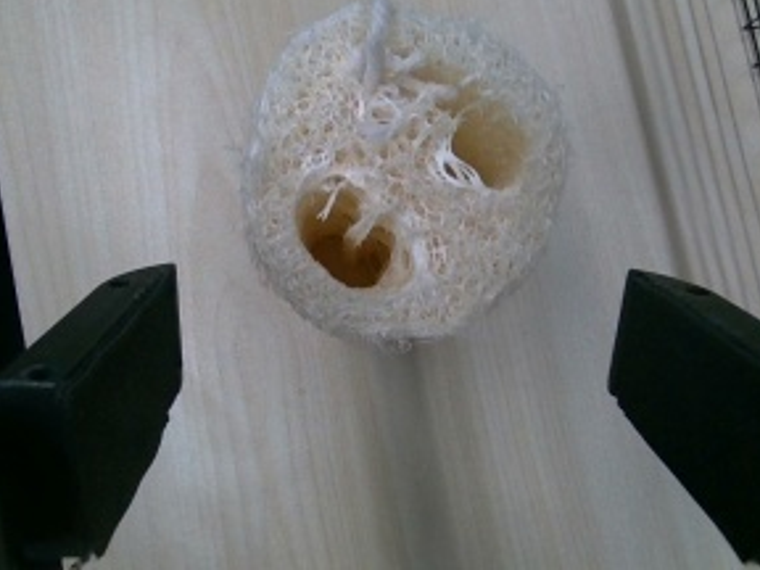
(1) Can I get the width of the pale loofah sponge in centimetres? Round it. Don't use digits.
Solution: Six centimetres.
